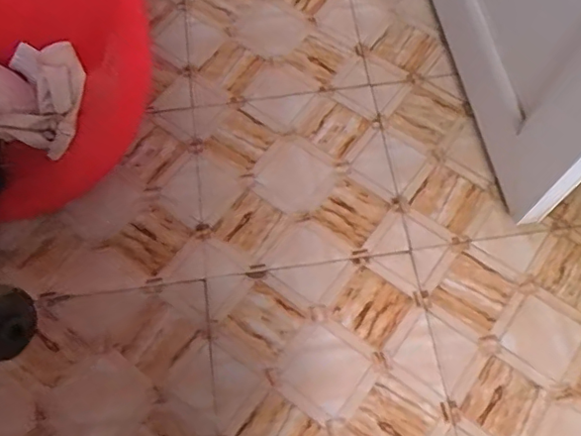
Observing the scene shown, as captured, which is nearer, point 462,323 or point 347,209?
point 462,323

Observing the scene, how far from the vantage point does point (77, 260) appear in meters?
0.81

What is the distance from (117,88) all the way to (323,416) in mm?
552

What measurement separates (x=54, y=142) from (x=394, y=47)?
567mm

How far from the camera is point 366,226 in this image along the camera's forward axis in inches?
32.14

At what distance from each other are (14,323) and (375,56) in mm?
699

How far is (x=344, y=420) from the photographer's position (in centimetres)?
70.3

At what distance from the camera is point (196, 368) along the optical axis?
0.73 meters

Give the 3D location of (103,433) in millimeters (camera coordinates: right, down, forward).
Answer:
(-239, 275, 704)

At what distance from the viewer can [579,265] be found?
0.78 meters

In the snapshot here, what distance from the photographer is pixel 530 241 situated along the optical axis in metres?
0.80

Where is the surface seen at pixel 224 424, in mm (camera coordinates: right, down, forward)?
(-84, 263, 701)

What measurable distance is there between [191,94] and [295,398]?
513 millimetres

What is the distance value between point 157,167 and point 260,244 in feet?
0.69

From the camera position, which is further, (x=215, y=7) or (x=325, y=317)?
(x=215, y=7)

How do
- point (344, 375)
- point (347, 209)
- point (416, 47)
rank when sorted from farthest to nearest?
point (416, 47), point (347, 209), point (344, 375)

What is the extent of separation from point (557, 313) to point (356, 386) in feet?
0.97

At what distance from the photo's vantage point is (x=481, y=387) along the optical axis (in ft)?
2.35

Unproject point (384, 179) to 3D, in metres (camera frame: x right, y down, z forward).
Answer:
(0.144, -0.058, 0.843)

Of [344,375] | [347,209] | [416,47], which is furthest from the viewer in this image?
[416,47]

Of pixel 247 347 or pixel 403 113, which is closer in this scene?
pixel 247 347

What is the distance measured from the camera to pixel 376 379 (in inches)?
28.47

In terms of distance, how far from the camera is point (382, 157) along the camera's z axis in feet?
2.83
